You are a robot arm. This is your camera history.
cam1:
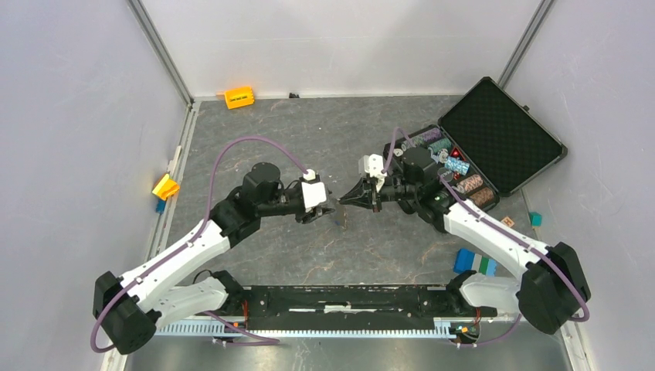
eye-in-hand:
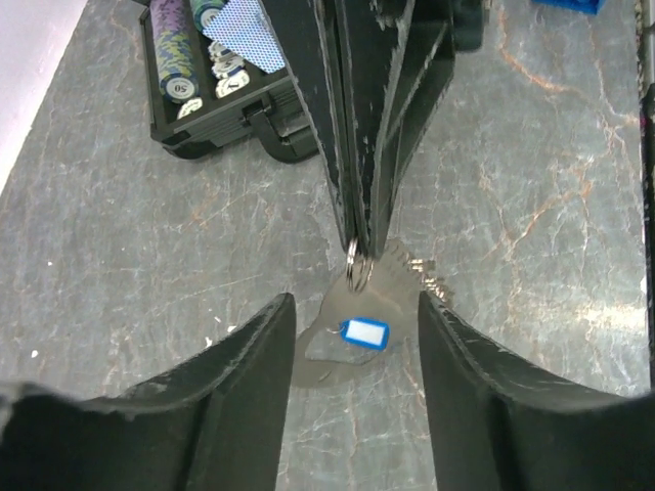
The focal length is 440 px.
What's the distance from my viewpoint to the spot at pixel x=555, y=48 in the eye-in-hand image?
39.1 centimetres
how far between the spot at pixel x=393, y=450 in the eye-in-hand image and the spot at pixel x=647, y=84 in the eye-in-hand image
36.6 centimetres
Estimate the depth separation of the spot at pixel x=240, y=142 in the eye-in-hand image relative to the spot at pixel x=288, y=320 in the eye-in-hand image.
34.1 centimetres
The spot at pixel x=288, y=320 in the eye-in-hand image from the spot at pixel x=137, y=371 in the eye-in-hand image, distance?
34.5 centimetres
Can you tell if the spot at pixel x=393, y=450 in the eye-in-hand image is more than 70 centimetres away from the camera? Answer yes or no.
no
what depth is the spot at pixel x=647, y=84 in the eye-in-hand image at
35.3 centimetres
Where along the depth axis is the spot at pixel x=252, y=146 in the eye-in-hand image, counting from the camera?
46.9 centimetres
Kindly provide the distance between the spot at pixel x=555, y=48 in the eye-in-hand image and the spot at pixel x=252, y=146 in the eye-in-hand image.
30.8 centimetres
